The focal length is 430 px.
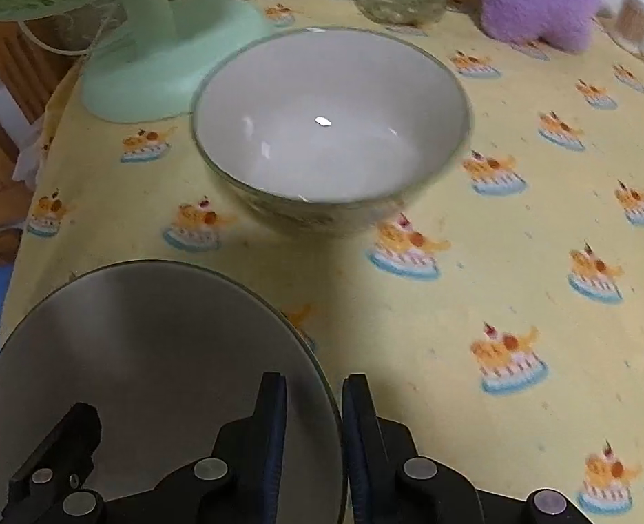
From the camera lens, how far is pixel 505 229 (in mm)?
228

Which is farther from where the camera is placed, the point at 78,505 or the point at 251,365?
the point at 251,365

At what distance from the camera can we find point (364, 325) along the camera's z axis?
202 mm

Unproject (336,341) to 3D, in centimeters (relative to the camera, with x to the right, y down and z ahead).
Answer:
(0.7, 3.8, 19.9)

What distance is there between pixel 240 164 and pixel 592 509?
0.244 m

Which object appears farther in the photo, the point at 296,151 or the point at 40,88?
the point at 40,88

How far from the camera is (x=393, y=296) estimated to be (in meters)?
0.209

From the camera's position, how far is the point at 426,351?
19.5 cm

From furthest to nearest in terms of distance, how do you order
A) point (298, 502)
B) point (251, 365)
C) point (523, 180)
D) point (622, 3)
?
point (622, 3) > point (523, 180) > point (251, 365) > point (298, 502)

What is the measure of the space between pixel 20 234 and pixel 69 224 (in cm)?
53.0

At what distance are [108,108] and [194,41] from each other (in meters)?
0.086

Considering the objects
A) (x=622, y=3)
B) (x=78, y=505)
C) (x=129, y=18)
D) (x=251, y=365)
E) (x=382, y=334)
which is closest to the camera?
(x=78, y=505)

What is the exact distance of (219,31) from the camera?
0.301m

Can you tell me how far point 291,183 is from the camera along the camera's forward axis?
216mm

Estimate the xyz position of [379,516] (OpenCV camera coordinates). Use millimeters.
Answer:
(11, 46, 67)

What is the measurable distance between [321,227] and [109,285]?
9.0 centimetres

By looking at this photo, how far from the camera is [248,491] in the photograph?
7.1 cm

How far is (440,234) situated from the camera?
0.226m

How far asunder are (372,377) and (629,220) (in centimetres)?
20.6

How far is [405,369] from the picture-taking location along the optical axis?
0.191 metres

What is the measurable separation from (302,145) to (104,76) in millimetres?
198

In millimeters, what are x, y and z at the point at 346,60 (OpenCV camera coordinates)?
(14, -112, 216)

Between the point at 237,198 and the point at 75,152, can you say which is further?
the point at 75,152
